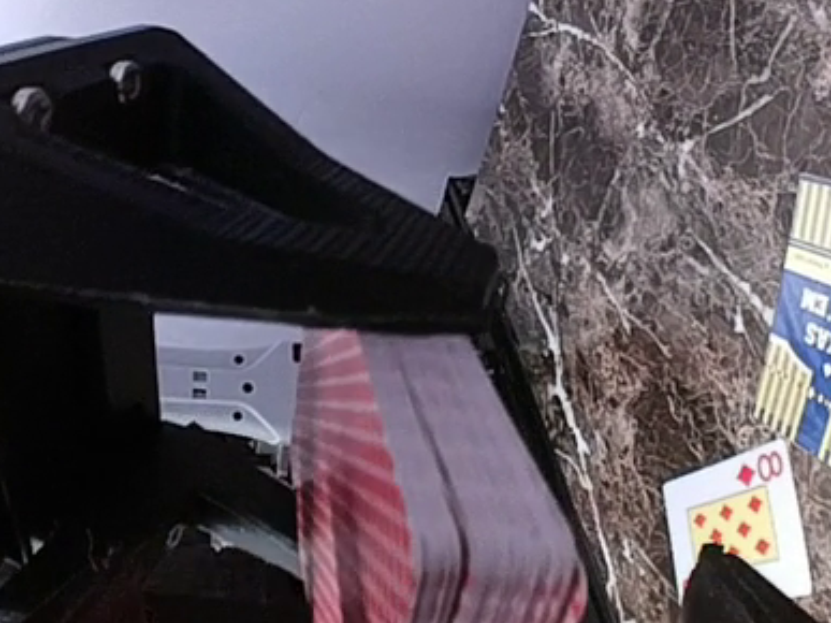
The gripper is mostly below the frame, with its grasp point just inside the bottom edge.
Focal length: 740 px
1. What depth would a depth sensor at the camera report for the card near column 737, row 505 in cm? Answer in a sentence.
The card near column 737, row 505 is at a depth of 27.2 cm.
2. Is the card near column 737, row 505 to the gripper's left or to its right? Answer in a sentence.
To reach the card near column 737, row 505, the hand has to go right.
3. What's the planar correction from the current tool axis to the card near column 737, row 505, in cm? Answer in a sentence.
The alignment correction needed for the card near column 737, row 505 in the gripper's own frame is 13.4 cm right and 13.4 cm down.
